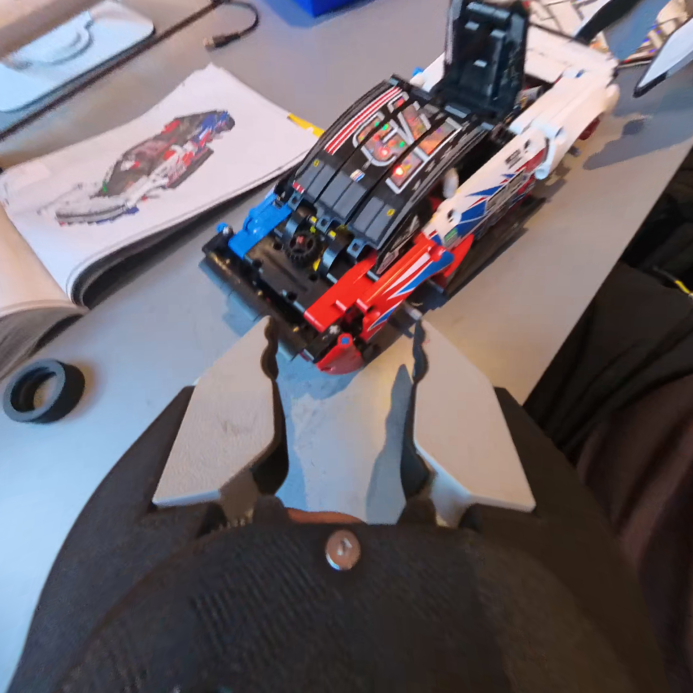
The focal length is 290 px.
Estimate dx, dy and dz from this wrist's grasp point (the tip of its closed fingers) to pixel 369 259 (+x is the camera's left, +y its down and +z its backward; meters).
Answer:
(-0.013, -0.033, -0.007)

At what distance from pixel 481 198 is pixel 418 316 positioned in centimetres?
7.6

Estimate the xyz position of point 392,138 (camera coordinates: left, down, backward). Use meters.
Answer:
(-0.025, -0.111, -0.155)

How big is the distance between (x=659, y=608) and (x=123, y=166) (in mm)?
504

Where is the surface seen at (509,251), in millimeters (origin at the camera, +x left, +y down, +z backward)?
(-119, -70, -213)

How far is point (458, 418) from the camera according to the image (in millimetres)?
80

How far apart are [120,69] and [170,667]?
1.878 feet

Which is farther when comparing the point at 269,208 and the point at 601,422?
the point at 601,422

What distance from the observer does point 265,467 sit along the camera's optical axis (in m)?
0.069

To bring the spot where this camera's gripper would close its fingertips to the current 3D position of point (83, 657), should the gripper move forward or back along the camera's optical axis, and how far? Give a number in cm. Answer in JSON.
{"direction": "back", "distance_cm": 11.3}

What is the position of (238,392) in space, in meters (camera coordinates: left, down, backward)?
(0.033, 0.014, -0.088)

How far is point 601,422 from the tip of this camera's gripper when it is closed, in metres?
0.231

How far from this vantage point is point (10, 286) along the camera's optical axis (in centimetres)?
20.5

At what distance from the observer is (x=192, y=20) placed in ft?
1.303

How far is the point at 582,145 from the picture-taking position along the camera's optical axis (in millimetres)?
244

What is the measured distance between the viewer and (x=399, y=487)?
16.3 centimetres

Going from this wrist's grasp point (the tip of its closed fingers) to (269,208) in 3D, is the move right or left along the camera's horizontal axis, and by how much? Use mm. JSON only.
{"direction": "left", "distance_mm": 49}

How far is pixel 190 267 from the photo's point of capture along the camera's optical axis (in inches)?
9.28

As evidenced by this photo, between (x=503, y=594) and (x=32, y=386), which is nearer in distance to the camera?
(x=503, y=594)

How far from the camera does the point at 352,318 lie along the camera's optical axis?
0.162 m

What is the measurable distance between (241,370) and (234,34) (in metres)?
0.487

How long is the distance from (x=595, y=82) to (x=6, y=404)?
0.417m

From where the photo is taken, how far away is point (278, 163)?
0.883 feet

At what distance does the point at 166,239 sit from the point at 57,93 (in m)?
0.318

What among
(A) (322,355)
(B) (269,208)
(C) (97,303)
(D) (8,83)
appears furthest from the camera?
(D) (8,83)

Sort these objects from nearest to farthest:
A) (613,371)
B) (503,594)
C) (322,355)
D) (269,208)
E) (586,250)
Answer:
1. (503,594)
2. (322,355)
3. (269,208)
4. (586,250)
5. (613,371)

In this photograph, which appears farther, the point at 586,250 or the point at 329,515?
the point at 586,250
